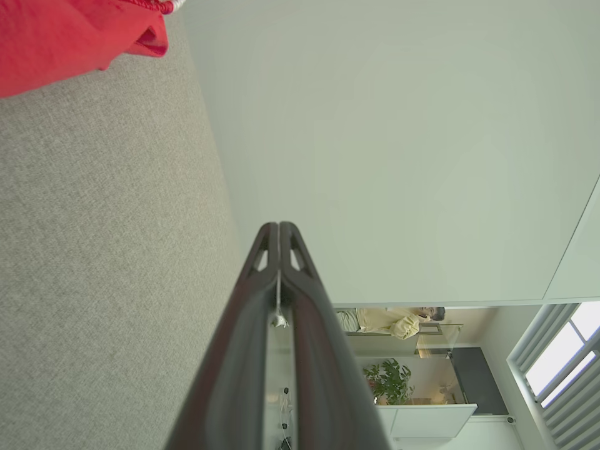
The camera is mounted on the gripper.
Locate any garment with one point.

[4, 44]

Let me know the depth of the spot at [567, 290]. Answer in cm. Spell it out.

Ninety-one centimetres.

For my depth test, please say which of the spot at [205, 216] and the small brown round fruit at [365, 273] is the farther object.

No small brown round fruit in view.

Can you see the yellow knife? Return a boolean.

False

Depth-wise, which is further back, the spot at [187, 134] or the spot at [440, 81]?

The spot at [440, 81].

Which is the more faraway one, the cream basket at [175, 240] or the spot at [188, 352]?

No cream basket in this image.

